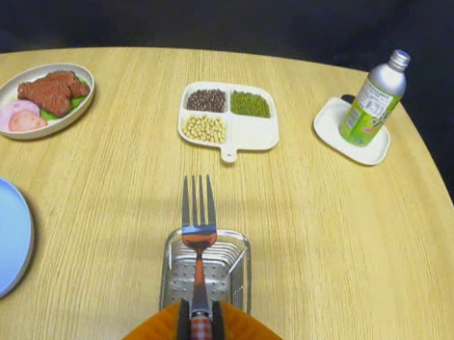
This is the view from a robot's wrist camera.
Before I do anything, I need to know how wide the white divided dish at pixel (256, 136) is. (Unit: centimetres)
15.7 centimetres
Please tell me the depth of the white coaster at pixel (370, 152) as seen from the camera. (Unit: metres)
0.463 metres
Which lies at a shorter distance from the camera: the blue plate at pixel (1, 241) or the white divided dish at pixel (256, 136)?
the blue plate
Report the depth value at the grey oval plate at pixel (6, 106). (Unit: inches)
19.0 inches
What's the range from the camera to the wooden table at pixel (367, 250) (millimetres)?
356 millimetres
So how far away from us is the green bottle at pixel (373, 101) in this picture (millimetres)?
385 millimetres
